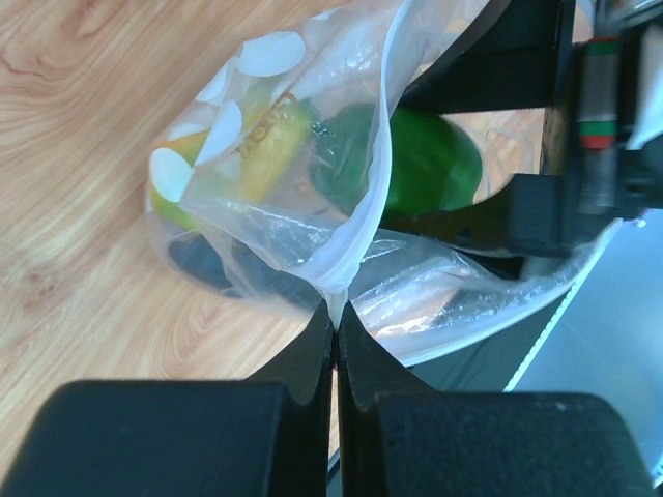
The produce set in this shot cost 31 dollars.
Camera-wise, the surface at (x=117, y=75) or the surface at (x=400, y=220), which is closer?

From the camera's viewpoint, the closer of the surface at (x=117, y=75) and the surface at (x=400, y=220) is the surface at (x=400, y=220).

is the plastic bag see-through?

Yes, you can see the items through it.

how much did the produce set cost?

It cost 31 dollars.

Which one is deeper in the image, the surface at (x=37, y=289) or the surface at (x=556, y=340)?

For the surface at (x=556, y=340) versus the surface at (x=37, y=289), the deeper object is the surface at (x=556, y=340).

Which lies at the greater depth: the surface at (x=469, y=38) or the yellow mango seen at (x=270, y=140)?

In terms of distance to the camera, between the surface at (x=469, y=38) and the yellow mango seen at (x=270, y=140) the larger belongs to the yellow mango seen at (x=270, y=140).

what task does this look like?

Bagging or unbagging produce

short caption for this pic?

Grippers handling a bag of produce

